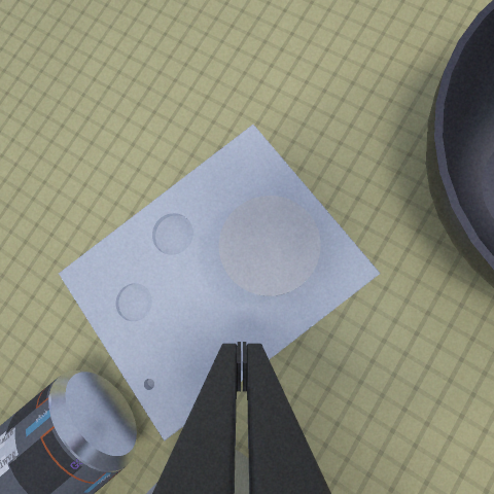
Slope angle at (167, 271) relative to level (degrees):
0
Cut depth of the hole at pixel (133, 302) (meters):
0.003
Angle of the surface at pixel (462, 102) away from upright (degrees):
37
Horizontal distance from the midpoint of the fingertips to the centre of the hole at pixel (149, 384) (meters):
0.059
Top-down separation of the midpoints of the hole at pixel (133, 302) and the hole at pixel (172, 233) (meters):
0.043
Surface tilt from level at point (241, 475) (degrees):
90
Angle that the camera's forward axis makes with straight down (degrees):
11
